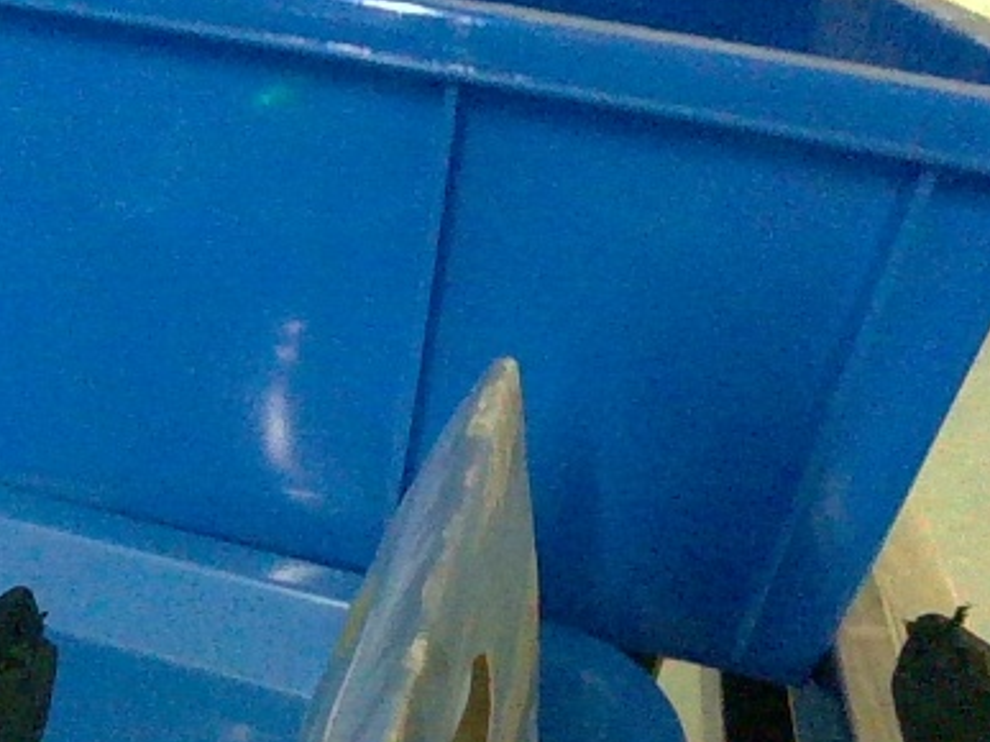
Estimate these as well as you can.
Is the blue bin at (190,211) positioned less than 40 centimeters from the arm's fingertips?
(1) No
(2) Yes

(2) Yes

